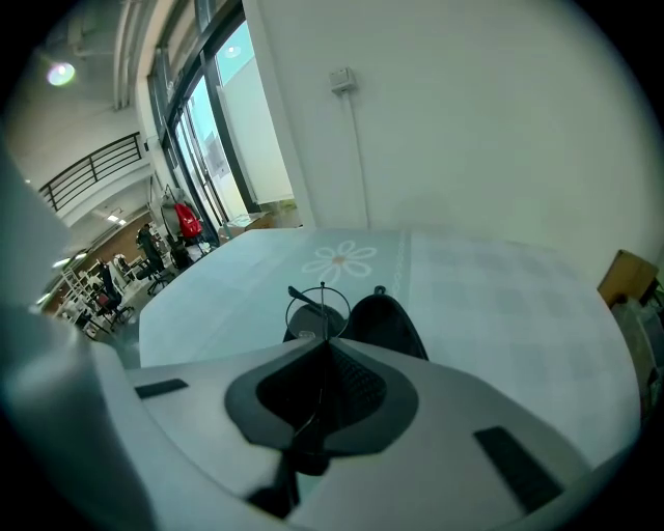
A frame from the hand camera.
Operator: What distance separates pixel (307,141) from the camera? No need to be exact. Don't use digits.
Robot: five hundred eighty-one millimetres
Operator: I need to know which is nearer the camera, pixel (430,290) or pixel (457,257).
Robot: pixel (430,290)
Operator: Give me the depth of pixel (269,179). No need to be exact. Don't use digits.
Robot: one thousand two hundred sixty-nine millimetres
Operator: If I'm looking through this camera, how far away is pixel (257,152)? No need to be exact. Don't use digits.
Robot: one thousand one hundred twenty-eight millimetres
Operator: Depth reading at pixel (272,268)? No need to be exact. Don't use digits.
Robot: three hundred sixty-five millimetres
